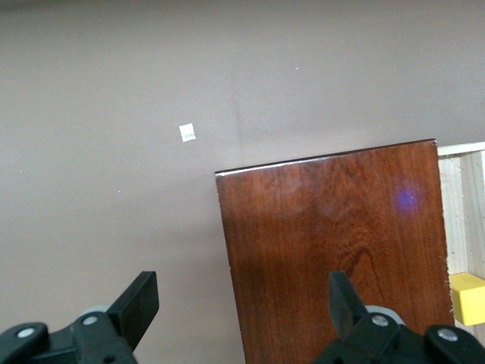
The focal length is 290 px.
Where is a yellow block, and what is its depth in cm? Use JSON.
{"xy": [467, 286], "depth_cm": 40.2}
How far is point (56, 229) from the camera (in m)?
0.56
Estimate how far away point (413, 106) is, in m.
0.55
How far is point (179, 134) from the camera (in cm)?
54.6
